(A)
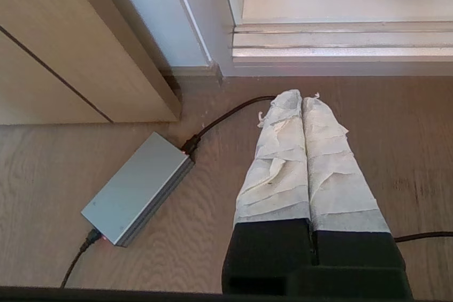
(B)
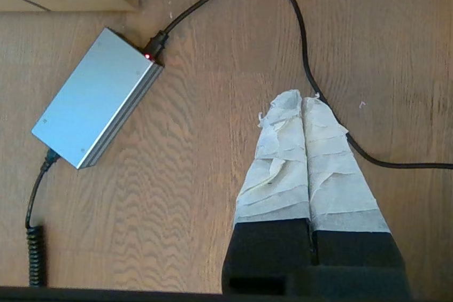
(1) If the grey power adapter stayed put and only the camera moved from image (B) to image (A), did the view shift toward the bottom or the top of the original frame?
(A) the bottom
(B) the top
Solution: B
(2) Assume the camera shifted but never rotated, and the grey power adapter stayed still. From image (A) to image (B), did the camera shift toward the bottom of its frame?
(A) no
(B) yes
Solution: B
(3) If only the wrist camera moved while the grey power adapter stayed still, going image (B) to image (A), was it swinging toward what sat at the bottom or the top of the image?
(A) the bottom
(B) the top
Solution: B
